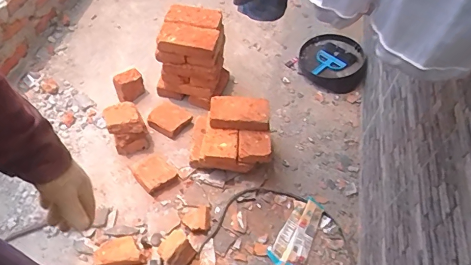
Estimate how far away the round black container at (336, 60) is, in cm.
162.3
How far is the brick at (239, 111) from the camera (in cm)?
128.3
